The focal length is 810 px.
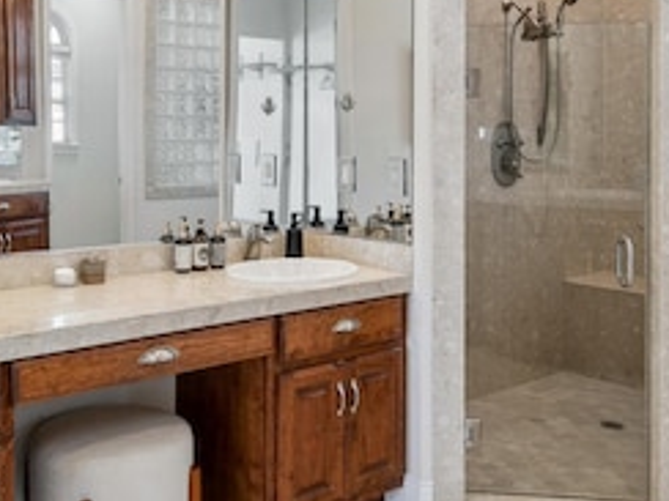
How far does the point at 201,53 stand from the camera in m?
2.93

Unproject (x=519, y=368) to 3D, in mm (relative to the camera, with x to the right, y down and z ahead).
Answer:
(763, 475, 3572)

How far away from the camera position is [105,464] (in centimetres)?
232

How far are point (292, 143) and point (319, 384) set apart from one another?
981 millimetres

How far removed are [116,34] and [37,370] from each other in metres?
1.22

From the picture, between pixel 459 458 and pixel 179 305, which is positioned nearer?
pixel 179 305

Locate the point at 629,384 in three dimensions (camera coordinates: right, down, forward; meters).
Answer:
(1.13, 0.50, 3.33)

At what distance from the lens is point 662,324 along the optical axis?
297 centimetres

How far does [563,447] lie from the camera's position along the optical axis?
11.1ft

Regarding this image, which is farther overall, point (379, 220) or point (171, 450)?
point (379, 220)

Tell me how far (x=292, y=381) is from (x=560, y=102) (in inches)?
65.8

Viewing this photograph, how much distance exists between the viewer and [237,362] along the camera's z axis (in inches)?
102

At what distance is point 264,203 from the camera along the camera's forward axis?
320 cm

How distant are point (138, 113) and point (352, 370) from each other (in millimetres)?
1160

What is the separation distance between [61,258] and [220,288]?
54 cm

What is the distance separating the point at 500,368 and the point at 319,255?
882mm

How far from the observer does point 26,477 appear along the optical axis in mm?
2503

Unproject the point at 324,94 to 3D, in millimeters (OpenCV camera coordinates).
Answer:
(-48, -625, 3124)

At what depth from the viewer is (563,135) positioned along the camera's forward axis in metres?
3.43

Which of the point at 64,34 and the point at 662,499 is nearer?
the point at 64,34

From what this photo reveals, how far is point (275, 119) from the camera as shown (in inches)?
123
